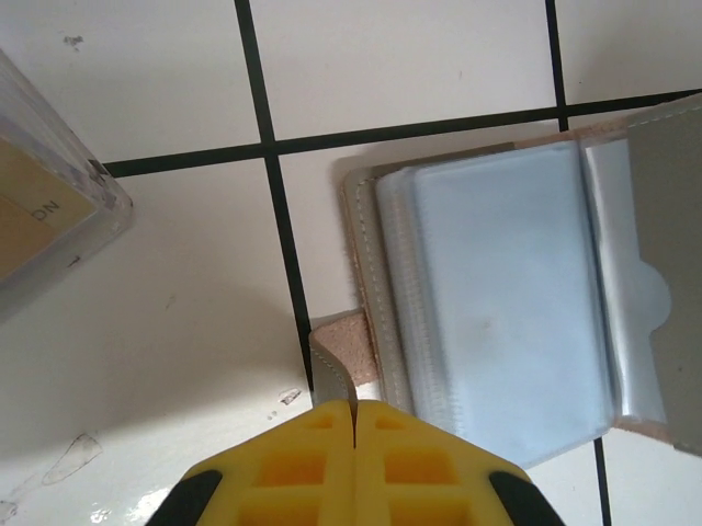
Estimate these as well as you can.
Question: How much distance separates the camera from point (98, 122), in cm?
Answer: 10.6 centimetres

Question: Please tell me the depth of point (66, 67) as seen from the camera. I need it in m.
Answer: 0.103 metres

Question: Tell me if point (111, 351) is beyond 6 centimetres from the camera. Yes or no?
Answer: Yes

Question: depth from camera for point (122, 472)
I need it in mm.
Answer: 114 millimetres

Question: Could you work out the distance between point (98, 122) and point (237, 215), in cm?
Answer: 4.0 centimetres

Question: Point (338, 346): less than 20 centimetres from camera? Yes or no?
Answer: Yes

